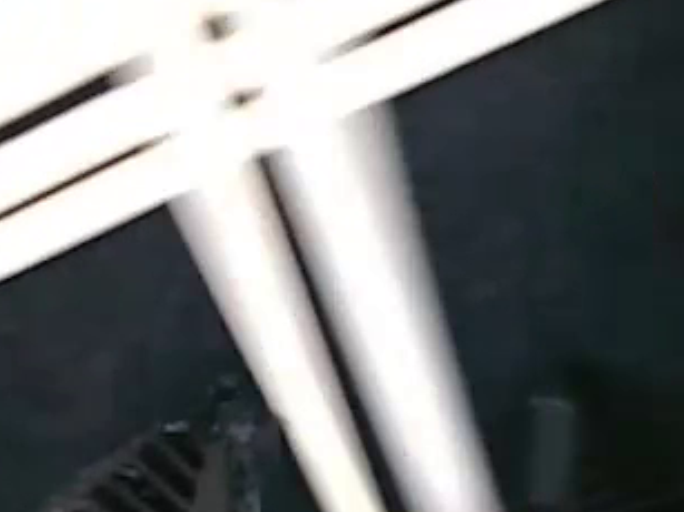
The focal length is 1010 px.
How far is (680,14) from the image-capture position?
0.107 metres

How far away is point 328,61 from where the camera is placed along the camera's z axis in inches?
4.24

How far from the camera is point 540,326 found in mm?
120

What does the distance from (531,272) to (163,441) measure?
4.6 cm

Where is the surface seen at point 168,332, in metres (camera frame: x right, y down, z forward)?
(-0.020, 0.009, 0.119)

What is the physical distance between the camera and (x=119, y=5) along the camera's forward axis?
0.105 meters

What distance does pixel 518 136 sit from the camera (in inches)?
4.38

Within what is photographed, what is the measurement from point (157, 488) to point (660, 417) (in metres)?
0.062

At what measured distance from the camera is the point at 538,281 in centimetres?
11.8

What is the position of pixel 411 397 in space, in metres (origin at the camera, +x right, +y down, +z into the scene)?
(0.008, 0.017, 0.123)

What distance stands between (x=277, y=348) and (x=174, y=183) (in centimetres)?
2.3

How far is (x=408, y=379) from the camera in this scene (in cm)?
12.2

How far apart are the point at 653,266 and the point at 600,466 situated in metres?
0.025

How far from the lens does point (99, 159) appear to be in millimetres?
111

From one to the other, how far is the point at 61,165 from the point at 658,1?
0.066 m

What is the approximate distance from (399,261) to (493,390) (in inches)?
0.82

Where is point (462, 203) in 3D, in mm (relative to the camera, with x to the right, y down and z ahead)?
(14, -6, 114)

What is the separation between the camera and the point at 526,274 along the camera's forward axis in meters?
0.118
